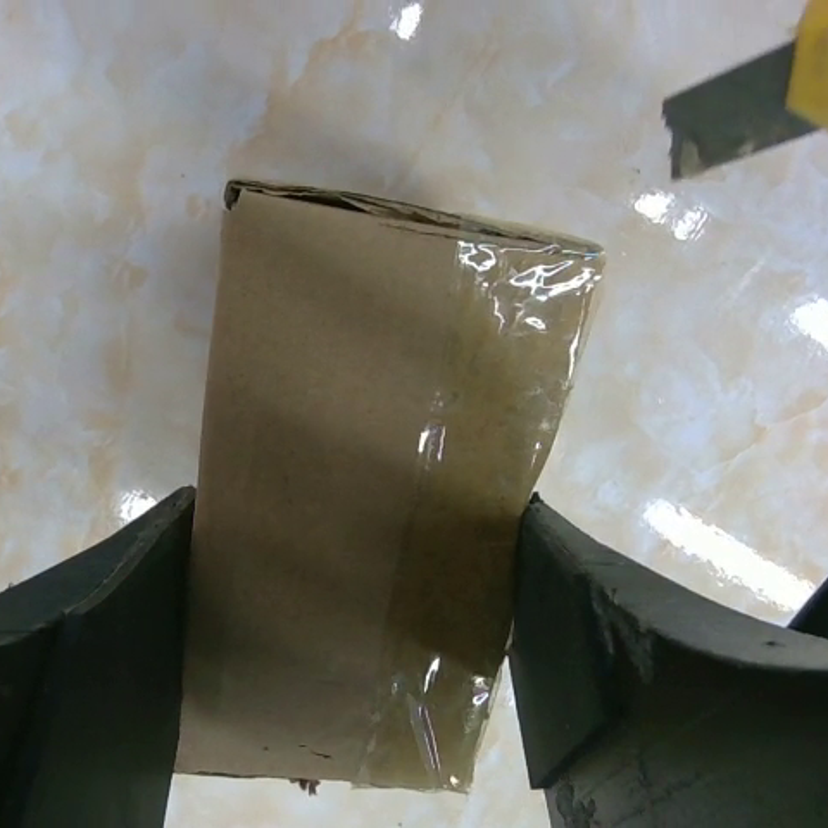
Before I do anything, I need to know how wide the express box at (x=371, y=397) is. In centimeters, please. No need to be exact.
6

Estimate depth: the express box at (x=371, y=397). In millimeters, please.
111

